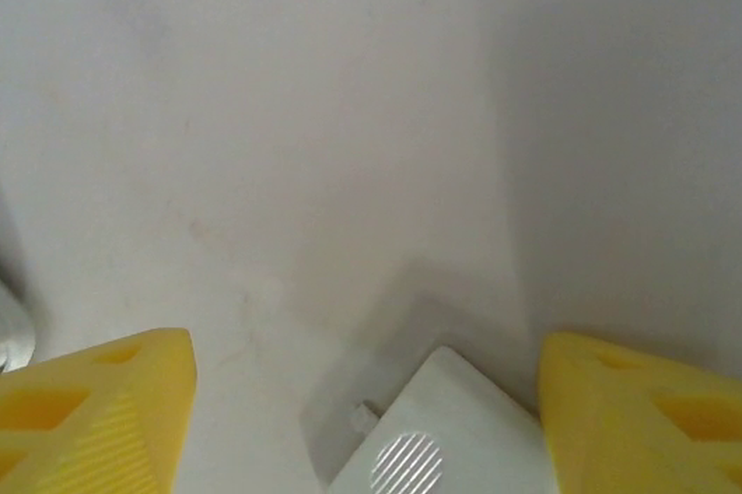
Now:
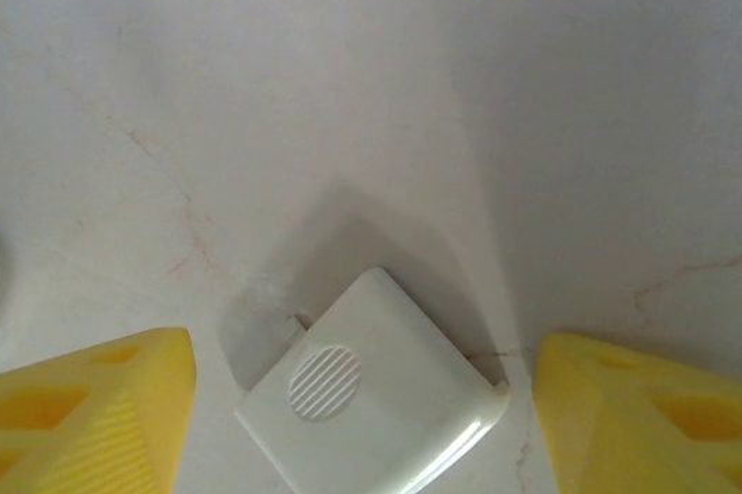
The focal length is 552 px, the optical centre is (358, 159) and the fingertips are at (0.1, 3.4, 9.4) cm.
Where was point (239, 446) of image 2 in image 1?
out of view
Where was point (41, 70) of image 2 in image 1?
[96, 147]
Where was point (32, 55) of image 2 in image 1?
[87, 129]
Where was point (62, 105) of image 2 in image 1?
[116, 185]
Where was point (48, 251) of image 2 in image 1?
[88, 323]
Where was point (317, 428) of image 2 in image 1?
out of view
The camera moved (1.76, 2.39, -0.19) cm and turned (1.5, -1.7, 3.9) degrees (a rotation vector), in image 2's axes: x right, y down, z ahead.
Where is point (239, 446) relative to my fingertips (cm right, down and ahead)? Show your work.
Same point in image 1: out of view, so can't triangulate
Estimated depth: about 12.0 cm
Right of the camera = (x - centre x) * depth / focal length = (239 - 358) * 12.0 / 552 = -2.6 cm
Down from the camera = (y - centre y) * depth / focal length = (446 - 159) * 12.0 / 552 = 6.2 cm
From the fingertips = (right, down, depth) - fingertips = (-2.6, 6.2, 12.0) - (0.1, 3.4, 9.4) = (-2.7, 2.8, 2.6) cm
If I closed now, would that point be between the fingertips? no
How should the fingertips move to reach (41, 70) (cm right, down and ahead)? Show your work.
Same point in image 1: (96, 147)
Lens distortion: small
Corrected for the turn = (96, 147) rotated by (-1.5, 1.7, -3.9) degrees = (116, 179)
Disparity in y = 179 - 70 = 109 px
Pixels from centre = 179 - 159 = 20 px
Depth = (focal length * move down - pixels from centre * move ahead) / disparity = (552 * 2.39 - 20 * (-0.19)) / 109 = (1319.28 - (-3.8)) / 109 = 1323.08 / 109 = 12.1 cm
Right of the camera = (x - centre x) * depth / focal length = (41 - 358) * 12.1 / 552 = -6.9 cm
Down from the camera = (y - centre y) * depth / focal length = (70 - 159) * 12.1 / 552 = -2.0 cm
From the fingertips = (right, down, depth) - fingertips = (-6.9, -2.0, 12.1) - (0.1, 3.4, 9.4) = (-7.0, -5.4, 2.7) cm
If I closed now, would that point be between the fingertips? no
